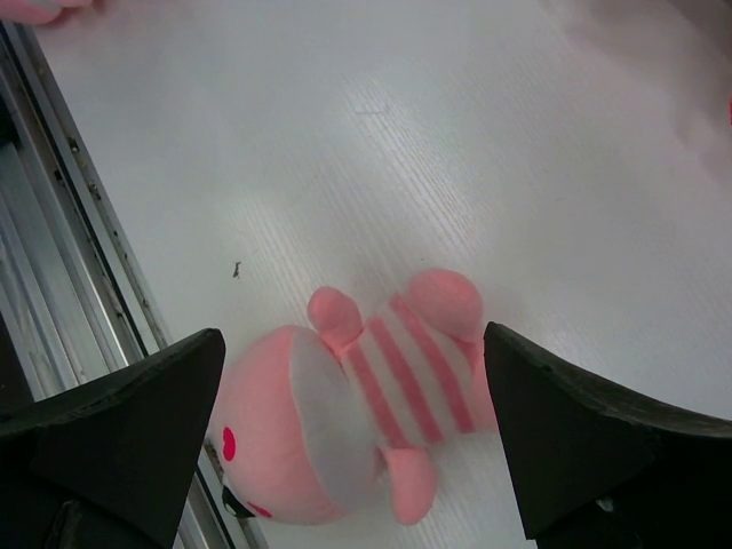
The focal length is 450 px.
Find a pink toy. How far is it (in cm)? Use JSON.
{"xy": [332, 405], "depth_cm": 23.0}
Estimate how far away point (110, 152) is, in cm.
37.0
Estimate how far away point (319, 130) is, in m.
0.328
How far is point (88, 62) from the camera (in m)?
0.385
